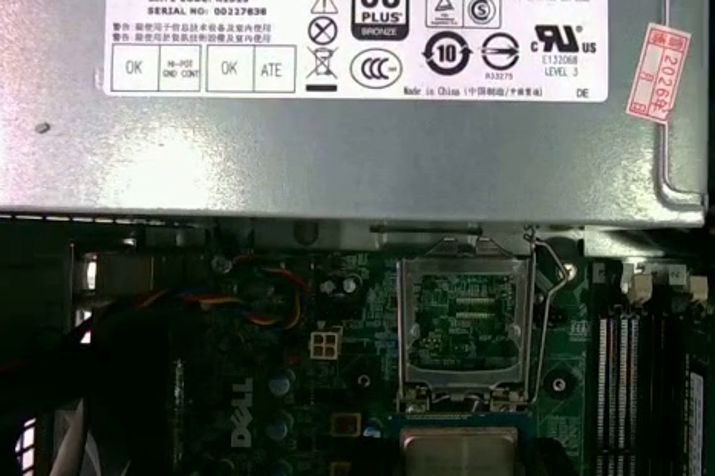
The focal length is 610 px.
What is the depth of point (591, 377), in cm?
23.5
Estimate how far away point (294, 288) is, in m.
0.233
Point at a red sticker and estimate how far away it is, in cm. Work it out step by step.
Position in the image: (656, 72)
Edges: (647, 118), (669, 28)
Apparent span = sqrt((669 - 647)**2 + (118 - 28)**2) = 93 px
True span ~ 1.5 cm
Distance from the camera = focal length * true span / apparent span = 610 * 1.5 / 93 = 9.8 cm
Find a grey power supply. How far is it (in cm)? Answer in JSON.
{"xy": [28, 140], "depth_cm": 9.2}
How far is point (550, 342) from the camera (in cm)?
23.5
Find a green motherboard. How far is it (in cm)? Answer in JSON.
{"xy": [244, 375], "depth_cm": 23.2}
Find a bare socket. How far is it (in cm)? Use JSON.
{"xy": [467, 323], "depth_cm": 23.5}
